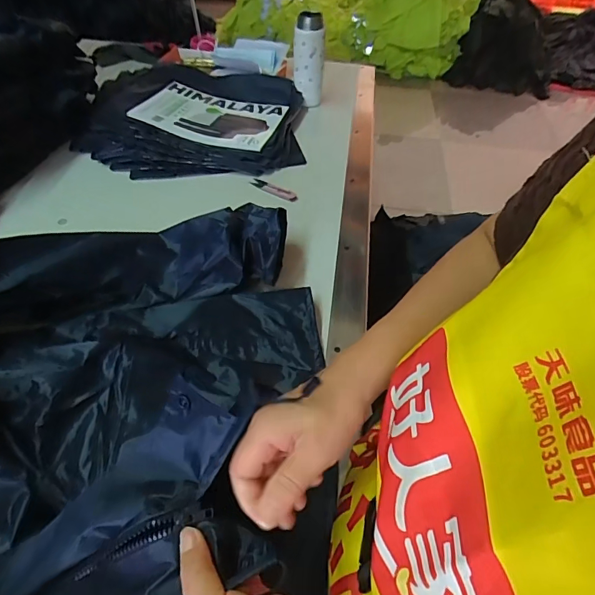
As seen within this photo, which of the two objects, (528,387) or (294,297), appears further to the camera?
(294,297)

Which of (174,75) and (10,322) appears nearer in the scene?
(10,322)

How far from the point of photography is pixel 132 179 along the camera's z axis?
767 millimetres

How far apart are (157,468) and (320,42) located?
2.907 ft

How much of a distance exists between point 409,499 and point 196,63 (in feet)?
3.710

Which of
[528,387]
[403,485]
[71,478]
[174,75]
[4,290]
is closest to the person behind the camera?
[528,387]

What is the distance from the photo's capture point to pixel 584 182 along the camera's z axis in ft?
0.677

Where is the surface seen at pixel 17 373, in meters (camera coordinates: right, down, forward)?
(-0.290, 0.079, 0.428)

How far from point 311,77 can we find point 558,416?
94.7 cm

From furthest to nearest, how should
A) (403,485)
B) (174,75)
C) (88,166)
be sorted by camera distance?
1. (174,75)
2. (88,166)
3. (403,485)

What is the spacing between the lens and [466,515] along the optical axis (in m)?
0.181

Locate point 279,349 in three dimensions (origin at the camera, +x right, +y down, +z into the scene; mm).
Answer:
(-23, 65, 522)

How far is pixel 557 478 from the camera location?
0.501 feet

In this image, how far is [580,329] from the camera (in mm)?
176

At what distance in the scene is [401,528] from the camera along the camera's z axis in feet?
0.686

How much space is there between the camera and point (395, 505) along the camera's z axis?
216 mm

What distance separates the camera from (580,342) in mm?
175

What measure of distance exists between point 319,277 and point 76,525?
0.422 meters

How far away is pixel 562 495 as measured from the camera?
0.485ft

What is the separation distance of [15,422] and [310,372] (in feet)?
1.048

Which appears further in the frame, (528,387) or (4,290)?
(4,290)

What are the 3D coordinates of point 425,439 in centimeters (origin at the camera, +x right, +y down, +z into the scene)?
(6.7, 7.4, 21.5)

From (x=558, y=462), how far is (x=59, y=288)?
0.533 meters
